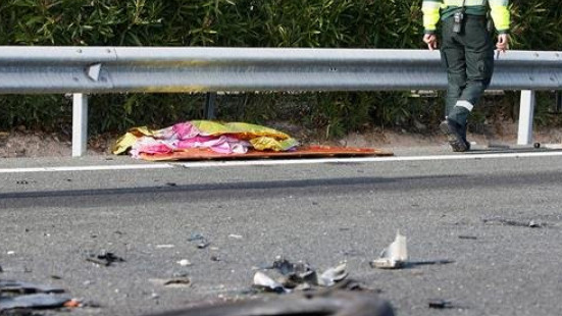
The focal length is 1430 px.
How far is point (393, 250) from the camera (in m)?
6.172
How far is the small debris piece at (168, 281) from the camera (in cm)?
571.1
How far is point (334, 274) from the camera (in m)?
5.783
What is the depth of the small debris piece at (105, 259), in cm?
619.1
